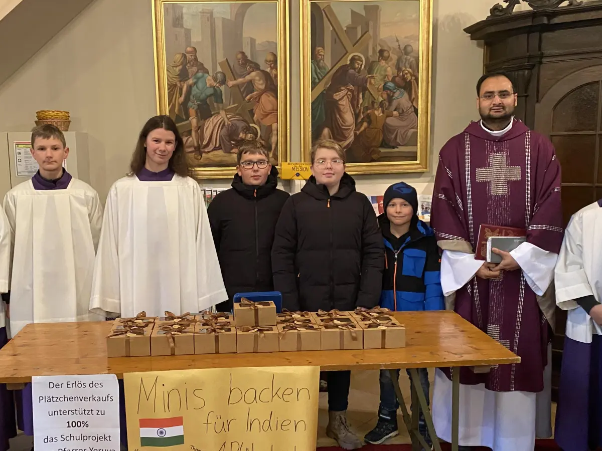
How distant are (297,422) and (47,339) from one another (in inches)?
47.3

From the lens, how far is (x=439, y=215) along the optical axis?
10.5 ft

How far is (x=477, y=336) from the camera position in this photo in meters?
2.54

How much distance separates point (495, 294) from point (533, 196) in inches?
22.6

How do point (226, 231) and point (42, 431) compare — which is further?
point (226, 231)

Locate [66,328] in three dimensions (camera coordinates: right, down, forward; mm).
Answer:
(-1128, 497, 2688)

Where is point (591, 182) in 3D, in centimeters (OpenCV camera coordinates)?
(202, -30, 401)

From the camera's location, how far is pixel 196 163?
4714 mm

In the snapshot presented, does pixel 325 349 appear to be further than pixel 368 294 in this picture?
No

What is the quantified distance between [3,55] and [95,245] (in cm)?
185

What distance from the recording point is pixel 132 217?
10.4 ft

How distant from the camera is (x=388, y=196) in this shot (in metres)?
3.26

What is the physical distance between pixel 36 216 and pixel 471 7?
151 inches

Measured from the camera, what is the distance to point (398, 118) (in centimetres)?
486

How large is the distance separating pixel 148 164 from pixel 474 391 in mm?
2256

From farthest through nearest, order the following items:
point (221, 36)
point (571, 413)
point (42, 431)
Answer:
point (221, 36), point (571, 413), point (42, 431)

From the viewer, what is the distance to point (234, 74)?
468cm

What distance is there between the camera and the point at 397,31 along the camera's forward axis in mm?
4774

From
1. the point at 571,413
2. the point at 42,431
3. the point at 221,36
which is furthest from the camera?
the point at 221,36

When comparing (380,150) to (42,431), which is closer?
(42,431)

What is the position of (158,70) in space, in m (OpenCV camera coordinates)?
(-1.16, -1.26, 4.57)

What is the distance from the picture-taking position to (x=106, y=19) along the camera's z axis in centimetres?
460

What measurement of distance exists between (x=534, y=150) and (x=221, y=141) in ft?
8.29
